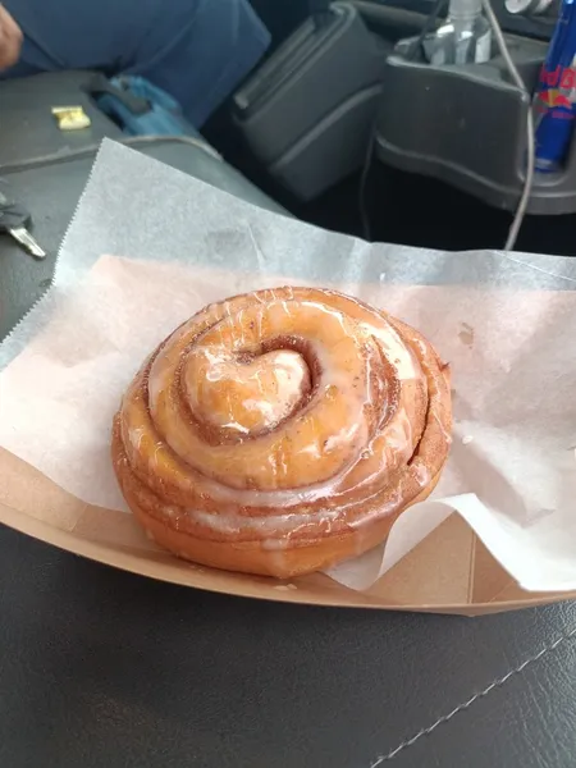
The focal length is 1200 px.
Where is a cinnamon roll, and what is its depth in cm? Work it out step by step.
Pixel: (283, 432)
Edges: (119, 478), (447, 383)
Span in the image = √((447 − 119)² + (478 − 383)²) = 341 px
Physical span ≈ 12.0 cm
Depth = focal length × physical span / span in the image = 1200 × 12.0 / 341 = 42.2 cm
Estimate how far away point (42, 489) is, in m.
0.46
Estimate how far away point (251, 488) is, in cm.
41.0
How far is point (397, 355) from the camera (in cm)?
44.7
